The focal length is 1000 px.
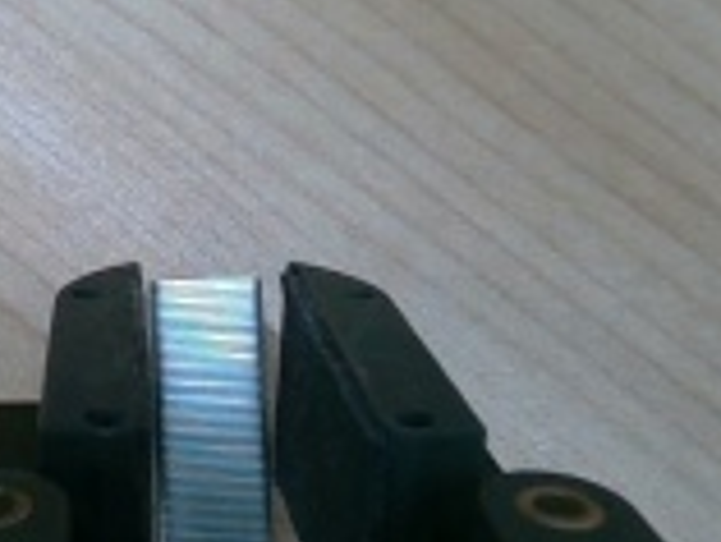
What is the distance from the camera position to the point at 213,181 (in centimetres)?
12.5

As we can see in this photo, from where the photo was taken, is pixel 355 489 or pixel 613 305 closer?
pixel 355 489

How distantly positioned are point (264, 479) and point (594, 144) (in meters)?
0.065

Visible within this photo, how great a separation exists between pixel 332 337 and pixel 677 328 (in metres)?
0.060

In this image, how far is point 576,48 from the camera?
0.137 meters

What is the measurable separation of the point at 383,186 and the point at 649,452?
4.5 cm

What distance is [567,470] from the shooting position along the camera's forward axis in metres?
0.126

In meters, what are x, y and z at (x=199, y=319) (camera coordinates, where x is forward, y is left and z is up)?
(0.096, 0.016, -0.005)

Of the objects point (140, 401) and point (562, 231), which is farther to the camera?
point (562, 231)

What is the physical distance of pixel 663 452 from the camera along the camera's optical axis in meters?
0.129

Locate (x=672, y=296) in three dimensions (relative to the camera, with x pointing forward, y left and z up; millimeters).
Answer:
(133, -37, -3)

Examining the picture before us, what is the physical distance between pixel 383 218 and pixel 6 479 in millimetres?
69

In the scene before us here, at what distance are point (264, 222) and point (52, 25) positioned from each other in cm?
3.8

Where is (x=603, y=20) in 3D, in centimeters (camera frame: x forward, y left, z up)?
(13.9, -3.0, 3.2)

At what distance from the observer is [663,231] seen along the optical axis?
0.442 ft

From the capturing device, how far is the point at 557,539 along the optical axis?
70 millimetres

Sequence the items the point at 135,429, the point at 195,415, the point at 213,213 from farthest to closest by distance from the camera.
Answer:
1. the point at 213,213
2. the point at 195,415
3. the point at 135,429

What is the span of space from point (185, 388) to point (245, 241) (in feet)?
0.106

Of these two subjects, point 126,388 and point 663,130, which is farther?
point 663,130

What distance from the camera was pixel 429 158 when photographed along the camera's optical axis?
131 mm

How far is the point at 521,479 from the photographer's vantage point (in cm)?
7.7

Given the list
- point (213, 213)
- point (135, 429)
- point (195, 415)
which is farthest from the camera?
point (213, 213)

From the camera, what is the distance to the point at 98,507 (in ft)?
0.238
